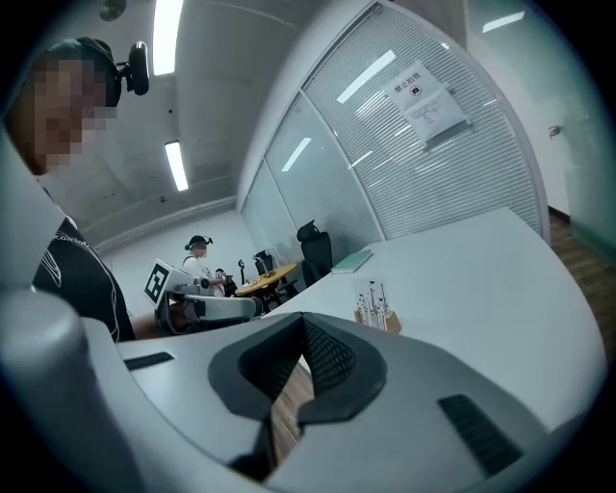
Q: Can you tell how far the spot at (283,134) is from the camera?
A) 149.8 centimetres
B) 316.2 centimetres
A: A
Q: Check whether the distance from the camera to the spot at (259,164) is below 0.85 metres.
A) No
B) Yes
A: A
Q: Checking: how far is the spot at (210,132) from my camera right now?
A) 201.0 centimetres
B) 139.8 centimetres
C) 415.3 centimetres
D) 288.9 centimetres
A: A
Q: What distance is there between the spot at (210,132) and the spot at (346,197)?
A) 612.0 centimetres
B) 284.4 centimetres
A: B
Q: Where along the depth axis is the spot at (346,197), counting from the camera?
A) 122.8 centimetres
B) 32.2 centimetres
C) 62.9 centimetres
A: A
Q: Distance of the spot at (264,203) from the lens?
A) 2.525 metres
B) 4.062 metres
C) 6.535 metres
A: A
